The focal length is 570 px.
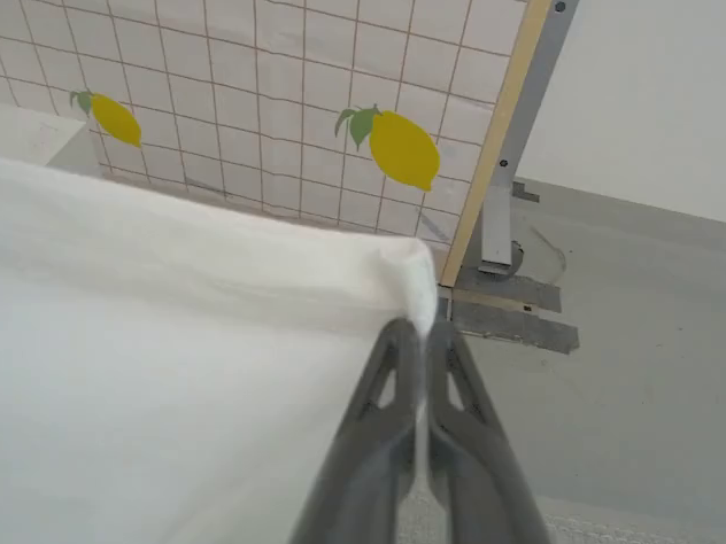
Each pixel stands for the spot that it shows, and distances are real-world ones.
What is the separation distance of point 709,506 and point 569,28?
567 mm

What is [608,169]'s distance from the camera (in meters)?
0.761

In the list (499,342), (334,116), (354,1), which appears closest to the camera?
(354,1)

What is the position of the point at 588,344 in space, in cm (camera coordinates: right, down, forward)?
(30.1, 9.8, 73.6)

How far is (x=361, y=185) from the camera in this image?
66.8 cm

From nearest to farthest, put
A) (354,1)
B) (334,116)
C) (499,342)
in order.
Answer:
(354,1) → (334,116) → (499,342)

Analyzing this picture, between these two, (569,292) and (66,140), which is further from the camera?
(569,292)

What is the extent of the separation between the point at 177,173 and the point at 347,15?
31.1cm

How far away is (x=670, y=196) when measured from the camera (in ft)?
2.574

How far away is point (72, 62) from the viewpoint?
633mm

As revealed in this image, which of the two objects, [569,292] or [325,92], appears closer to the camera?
[325,92]

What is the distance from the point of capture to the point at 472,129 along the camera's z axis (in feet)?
1.908

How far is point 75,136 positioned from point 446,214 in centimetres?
44.5

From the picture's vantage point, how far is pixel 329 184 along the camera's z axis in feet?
2.220

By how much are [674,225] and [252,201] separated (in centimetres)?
67.4

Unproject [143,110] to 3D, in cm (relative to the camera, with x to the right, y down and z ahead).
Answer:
(-25.0, -18.3, 66.0)

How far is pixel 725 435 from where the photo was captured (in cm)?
66.8

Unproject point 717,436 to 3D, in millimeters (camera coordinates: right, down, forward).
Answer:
(438, 204, 665)

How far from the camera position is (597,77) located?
0.670 m

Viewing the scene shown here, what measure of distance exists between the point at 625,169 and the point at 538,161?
0.387ft

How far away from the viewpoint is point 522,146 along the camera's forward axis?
735mm

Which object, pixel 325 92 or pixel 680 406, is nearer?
pixel 325 92

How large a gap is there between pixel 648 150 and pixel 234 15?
53.6cm
